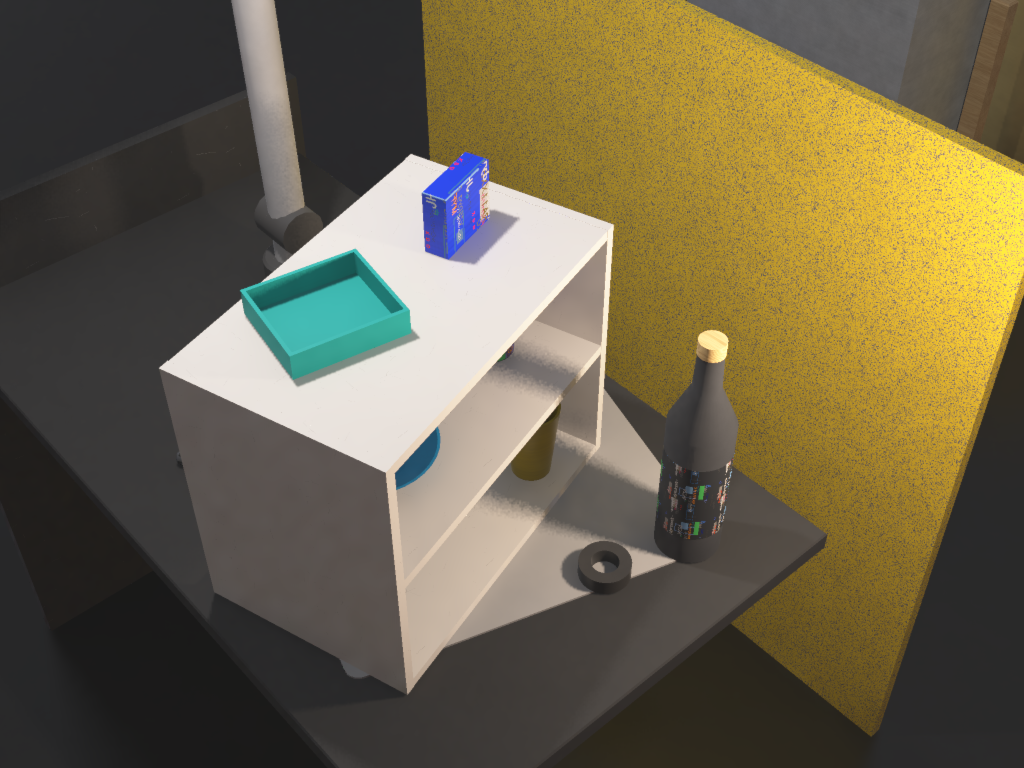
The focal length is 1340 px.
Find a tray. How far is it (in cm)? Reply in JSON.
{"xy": [325, 313], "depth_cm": 131.2}
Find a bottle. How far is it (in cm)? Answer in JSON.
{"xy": [697, 459], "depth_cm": 140.2}
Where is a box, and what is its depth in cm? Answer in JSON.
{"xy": [456, 205], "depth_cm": 135.1}
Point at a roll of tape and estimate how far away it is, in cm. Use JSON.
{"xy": [600, 578], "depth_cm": 147.6}
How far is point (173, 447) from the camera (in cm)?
165.5
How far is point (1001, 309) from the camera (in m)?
1.56
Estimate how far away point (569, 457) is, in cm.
162.0
